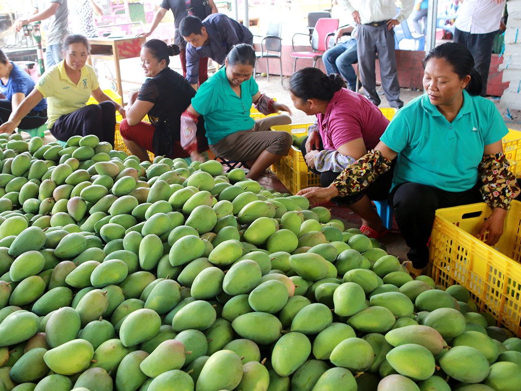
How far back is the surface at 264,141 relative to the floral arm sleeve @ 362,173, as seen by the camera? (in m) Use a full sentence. Along the optical axis, the surface at 264,141 is offset behind the floral arm sleeve @ 362,173 by 0.73m.
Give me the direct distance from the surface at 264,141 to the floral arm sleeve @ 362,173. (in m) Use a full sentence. The actual distance between the surface at 264,141 and the floral arm sleeve @ 362,173 is close to 0.80m.
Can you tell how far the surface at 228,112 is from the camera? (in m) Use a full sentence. The surface at 228,112 has a depth from the camera of 2.88m.
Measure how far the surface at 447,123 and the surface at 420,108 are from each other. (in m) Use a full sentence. The surface at 447,123 and the surface at 420,108 sit about 0.10m from each other.
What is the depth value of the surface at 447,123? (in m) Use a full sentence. Seen from the camera, the surface at 447,123 lies at a depth of 2.00m.
